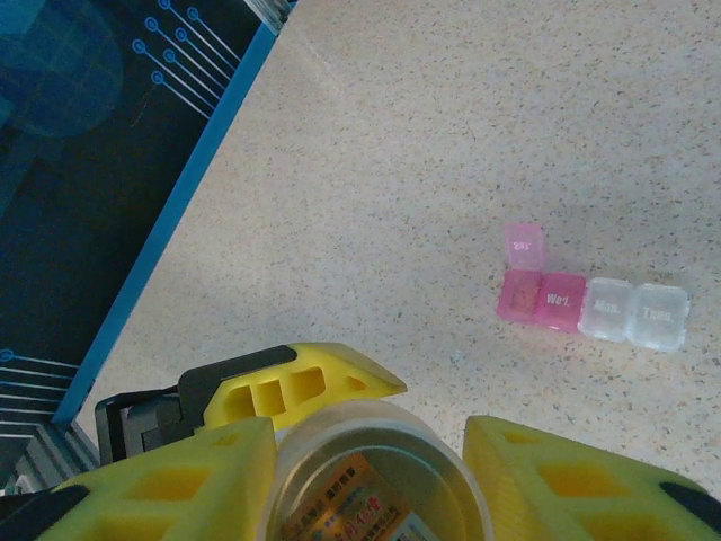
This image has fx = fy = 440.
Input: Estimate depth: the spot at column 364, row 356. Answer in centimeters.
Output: The scene depth at the spot at column 364, row 356 is 15.7 cm.
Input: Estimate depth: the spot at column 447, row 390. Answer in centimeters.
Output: The scene depth at the spot at column 447, row 390 is 34.7 cm.
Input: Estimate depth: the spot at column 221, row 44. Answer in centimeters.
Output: The scene depth at the spot at column 221, row 44 is 68.8 cm.
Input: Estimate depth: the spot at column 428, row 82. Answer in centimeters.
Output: The scene depth at the spot at column 428, row 82 is 47.2 cm.
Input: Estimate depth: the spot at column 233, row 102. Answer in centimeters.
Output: The scene depth at the spot at column 233, row 102 is 68.4 cm.
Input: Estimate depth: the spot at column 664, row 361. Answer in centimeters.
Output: The scene depth at the spot at column 664, row 361 is 28.1 cm.
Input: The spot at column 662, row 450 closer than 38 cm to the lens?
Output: yes
